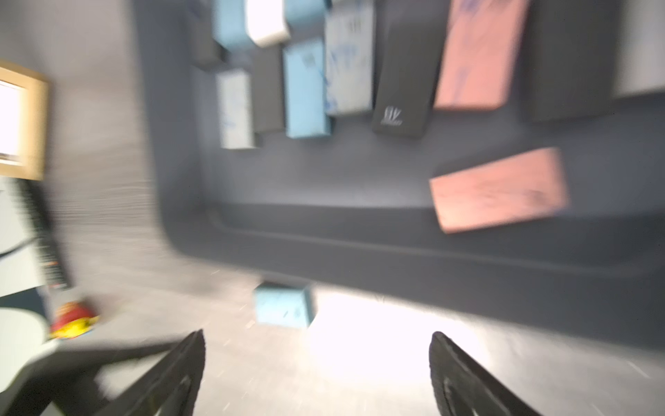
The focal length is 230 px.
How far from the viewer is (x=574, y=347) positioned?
0.108 meters

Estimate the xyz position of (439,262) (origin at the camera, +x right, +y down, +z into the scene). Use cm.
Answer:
(6.3, 2.7, 12.6)

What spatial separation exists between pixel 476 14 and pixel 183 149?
198 mm

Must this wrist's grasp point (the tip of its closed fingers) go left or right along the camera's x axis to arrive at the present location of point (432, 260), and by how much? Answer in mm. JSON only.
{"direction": "right", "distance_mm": 60}

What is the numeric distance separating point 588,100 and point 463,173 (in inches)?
1.80

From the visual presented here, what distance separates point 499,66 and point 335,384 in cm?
20.0

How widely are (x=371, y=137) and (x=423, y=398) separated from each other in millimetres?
151

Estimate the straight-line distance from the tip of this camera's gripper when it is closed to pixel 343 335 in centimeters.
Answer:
7.4

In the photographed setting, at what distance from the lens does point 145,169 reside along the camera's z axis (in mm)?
238

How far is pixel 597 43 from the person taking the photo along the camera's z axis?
86 millimetres

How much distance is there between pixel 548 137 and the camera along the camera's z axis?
0.101 m

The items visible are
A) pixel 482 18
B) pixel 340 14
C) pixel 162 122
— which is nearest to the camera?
pixel 482 18

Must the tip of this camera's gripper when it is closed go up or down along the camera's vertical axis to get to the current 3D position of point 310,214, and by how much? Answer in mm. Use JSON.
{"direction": "up", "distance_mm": 48}

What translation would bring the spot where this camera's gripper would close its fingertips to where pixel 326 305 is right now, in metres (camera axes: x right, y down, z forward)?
(0.002, 0.012, 0.069)

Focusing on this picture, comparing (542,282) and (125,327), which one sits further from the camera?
(125,327)

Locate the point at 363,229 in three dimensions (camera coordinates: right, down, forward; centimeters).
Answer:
(2.5, 1.2, 14.3)

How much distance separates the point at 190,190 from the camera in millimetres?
191

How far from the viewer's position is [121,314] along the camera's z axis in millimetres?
308

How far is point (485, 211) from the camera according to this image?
107 millimetres

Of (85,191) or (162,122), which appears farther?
(85,191)

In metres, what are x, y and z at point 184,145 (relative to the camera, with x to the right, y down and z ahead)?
(-0.110, -0.047, 0.185)

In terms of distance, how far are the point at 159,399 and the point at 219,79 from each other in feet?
0.586

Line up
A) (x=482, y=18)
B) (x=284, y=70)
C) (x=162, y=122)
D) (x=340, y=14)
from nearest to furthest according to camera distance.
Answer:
(x=482, y=18) → (x=340, y=14) → (x=284, y=70) → (x=162, y=122)

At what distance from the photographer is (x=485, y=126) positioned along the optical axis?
0.360ft

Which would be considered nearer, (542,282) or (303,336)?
(542,282)

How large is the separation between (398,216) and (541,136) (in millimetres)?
69

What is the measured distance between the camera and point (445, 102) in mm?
106
